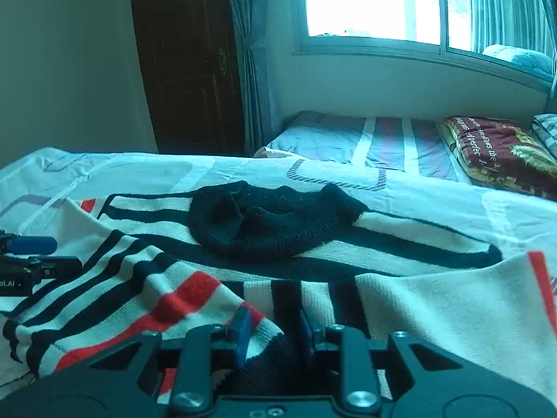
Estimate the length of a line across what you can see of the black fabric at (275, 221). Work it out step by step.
True span ≈ 14.4 cm
Endpoints: (188, 219), (351, 224)
Apparent span = √((351 − 188)² + (224 − 219)²) = 163 px
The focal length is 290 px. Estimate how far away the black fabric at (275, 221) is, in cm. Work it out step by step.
Distance = focal length × true span ÷ apparent span = 290 × 14.4 ÷ 163 = 25.6 cm
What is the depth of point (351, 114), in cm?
158.0
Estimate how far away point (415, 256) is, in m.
0.200
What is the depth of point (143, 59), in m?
1.706
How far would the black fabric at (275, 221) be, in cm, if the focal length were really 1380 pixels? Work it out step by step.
Distance = focal length × true span ÷ apparent span = 1380 × 14.4 ÷ 163 = 121.9 cm
